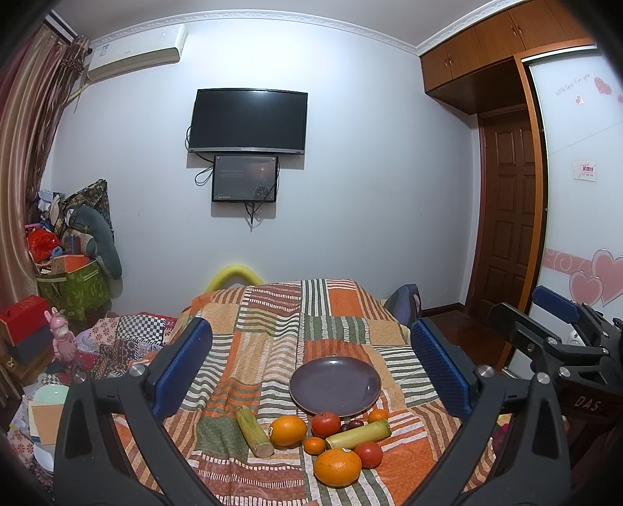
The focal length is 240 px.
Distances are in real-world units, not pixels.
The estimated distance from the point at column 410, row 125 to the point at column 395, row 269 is 1.17 meters.
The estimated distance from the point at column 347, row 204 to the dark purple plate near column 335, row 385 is 1.31 meters.
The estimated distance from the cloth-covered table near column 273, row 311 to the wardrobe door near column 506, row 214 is 2.06 meters.
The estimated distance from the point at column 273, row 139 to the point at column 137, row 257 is 1.19 meters.
